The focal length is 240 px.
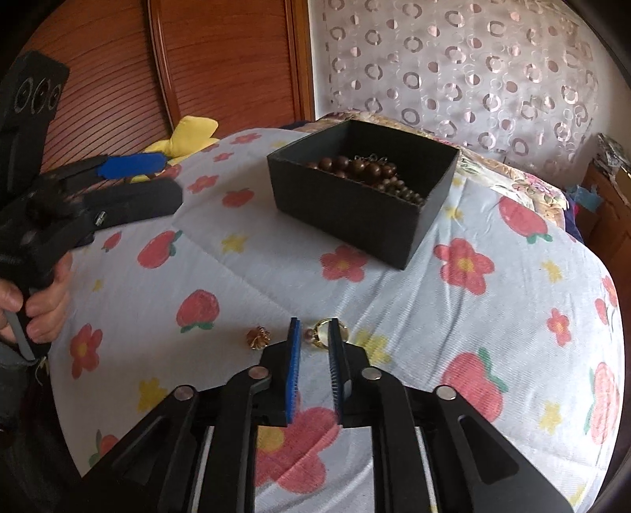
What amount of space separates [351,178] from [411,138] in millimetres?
81

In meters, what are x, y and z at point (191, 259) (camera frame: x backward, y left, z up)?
(-0.187, 0.103, 0.005)

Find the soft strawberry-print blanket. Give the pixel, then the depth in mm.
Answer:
[453, 315], 139 mm

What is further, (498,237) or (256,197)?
(256,197)

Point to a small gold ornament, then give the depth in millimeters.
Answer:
(258,339), 136 millimeters

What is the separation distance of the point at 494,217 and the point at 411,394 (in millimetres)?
224

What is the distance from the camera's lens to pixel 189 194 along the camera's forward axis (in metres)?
0.262

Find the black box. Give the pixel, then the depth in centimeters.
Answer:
[355,213], 15.8 centimeters

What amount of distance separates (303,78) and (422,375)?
1.395 metres

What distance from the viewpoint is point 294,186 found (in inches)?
7.05

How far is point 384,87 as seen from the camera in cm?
151.3

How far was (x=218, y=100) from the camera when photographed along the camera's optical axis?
744 millimetres

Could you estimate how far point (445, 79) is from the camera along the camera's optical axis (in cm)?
118.9

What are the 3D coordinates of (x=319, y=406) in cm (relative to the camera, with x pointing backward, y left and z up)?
(-11.2, -0.3, -7.3)

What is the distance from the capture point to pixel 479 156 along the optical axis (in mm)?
913

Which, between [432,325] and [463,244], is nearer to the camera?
[432,325]

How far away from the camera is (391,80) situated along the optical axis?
143.9 centimetres

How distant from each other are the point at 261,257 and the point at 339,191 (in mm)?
77

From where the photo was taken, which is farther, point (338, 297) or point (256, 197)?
point (256, 197)

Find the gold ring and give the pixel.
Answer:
(326,334)

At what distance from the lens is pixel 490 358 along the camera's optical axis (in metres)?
0.115
